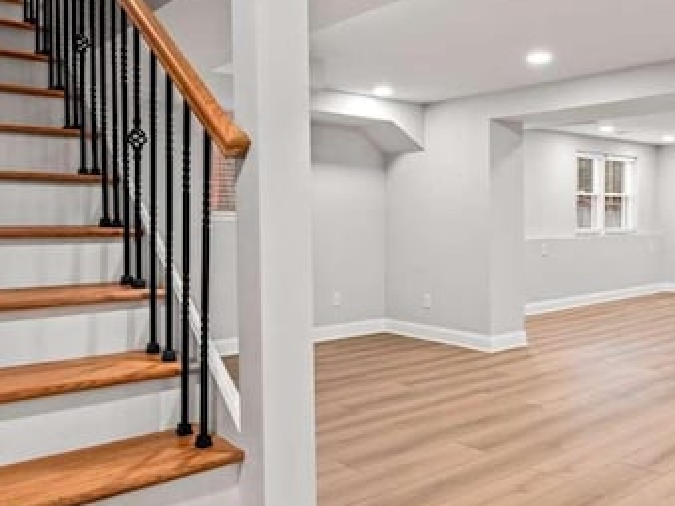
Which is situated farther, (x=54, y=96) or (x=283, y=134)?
(x=54, y=96)

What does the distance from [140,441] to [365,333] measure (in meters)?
4.71

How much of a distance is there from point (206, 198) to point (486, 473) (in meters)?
2.04

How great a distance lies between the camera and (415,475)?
3.00 m

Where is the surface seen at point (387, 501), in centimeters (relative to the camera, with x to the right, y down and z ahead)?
(23, 108, 275)

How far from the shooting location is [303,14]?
1.80 meters

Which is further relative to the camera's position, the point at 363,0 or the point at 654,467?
the point at 654,467

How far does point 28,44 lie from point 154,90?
164 centimetres

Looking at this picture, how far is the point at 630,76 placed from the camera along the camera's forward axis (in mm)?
4523

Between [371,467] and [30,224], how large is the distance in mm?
1897

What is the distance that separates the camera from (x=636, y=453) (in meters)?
3.18

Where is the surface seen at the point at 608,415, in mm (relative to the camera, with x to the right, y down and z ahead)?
(1685, 1003, 3768)

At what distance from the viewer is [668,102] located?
458 centimetres

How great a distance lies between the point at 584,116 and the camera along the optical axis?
5.20 m

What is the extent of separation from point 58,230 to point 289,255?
97cm

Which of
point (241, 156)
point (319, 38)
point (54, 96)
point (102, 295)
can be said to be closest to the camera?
point (241, 156)

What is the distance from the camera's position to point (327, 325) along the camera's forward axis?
6.27 metres

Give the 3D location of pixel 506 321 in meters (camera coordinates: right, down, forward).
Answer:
(1.60, 0.64, 5.74)

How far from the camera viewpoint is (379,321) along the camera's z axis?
6.64 m

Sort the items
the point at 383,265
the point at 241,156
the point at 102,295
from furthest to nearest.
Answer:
the point at 383,265, the point at 102,295, the point at 241,156

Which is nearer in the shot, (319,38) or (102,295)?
(102,295)

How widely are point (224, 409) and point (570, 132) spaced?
7230 mm

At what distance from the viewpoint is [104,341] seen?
2077mm
